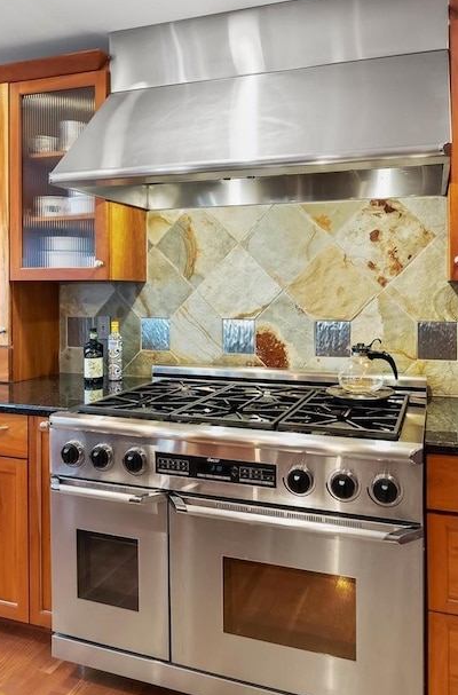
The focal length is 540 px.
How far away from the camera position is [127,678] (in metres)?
2.05

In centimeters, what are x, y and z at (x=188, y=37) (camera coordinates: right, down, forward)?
(-16, -122, 205)

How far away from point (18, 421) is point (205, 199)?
1.17 m

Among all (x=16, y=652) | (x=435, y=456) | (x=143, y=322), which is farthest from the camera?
(x=143, y=322)

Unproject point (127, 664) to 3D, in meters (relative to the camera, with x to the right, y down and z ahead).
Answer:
(-0.33, 1.04, 1.93)

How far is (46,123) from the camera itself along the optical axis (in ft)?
7.81

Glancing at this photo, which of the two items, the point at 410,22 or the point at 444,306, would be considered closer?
the point at 410,22

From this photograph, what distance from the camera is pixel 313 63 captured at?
6.07 feet

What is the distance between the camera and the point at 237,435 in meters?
1.67

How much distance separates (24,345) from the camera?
262 centimetres

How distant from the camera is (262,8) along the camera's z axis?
1917mm

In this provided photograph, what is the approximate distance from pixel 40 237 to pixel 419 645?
2.11 metres

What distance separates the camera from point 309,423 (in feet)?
5.51

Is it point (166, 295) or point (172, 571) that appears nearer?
point (172, 571)

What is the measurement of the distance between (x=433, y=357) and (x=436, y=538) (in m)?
0.82

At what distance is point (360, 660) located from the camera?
5.23ft

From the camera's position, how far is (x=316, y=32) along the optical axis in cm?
184

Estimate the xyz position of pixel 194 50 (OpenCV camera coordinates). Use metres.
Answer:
(-0.14, -1.16, 2.04)

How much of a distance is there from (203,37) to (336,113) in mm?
727

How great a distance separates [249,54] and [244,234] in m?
0.75

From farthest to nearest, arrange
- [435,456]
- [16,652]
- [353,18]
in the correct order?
[16,652] > [353,18] > [435,456]

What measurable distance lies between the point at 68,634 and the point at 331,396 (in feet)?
4.06
